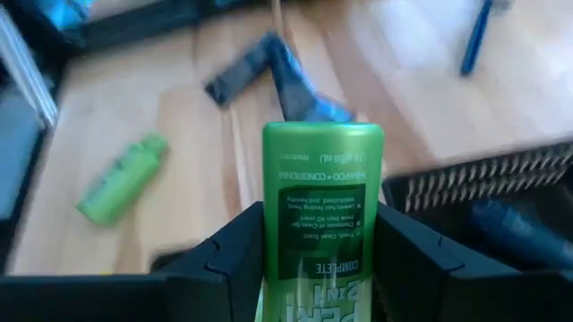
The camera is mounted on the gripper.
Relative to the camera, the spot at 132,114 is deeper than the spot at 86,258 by 8.1 cm.
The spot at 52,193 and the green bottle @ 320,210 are 33.7 cm apart.
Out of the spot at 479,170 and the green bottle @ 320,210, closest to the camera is the green bottle @ 320,210.
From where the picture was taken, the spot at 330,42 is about 33.9 cm away.
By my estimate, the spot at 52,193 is 30.0 cm from the camera.
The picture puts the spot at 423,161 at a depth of 24.9 cm.
